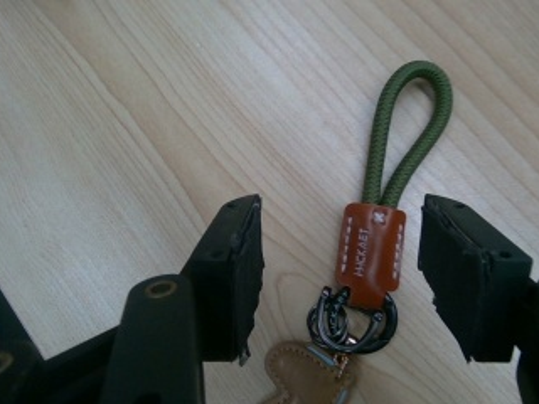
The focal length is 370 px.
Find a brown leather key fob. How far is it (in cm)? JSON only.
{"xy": [312, 374], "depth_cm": 14.1}
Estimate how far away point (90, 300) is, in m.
0.156
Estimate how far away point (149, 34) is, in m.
0.173
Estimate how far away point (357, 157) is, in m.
0.158
